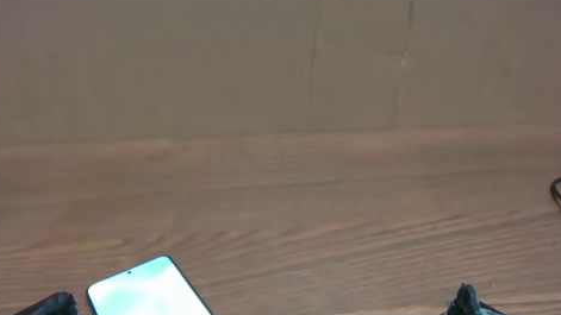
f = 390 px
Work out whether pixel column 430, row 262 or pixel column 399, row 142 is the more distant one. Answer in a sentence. I'd go with pixel column 399, row 142.
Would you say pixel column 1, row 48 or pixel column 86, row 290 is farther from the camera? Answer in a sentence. The farther one is pixel column 1, row 48.
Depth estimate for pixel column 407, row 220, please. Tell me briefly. Maybe 0.424 m.
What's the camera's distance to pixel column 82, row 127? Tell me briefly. Roughly 0.576 m.
